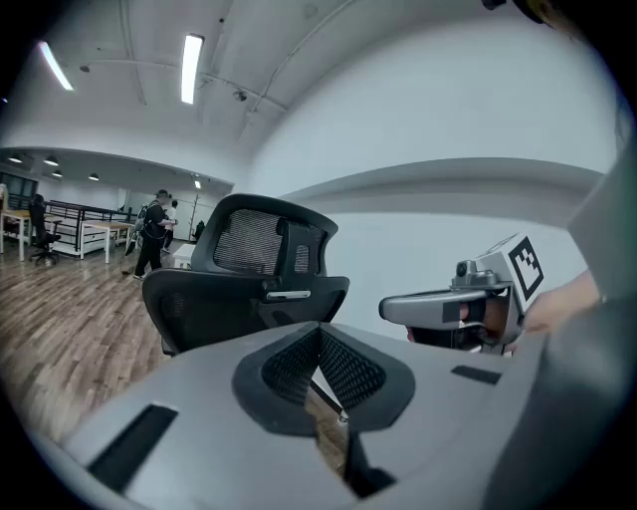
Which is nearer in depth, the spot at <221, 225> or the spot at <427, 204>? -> The spot at <221, 225>
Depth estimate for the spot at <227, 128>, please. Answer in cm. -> 288 cm
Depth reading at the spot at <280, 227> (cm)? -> 27 cm
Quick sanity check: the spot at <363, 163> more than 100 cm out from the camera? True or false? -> False
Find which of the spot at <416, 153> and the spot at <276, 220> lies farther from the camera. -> The spot at <416, 153>
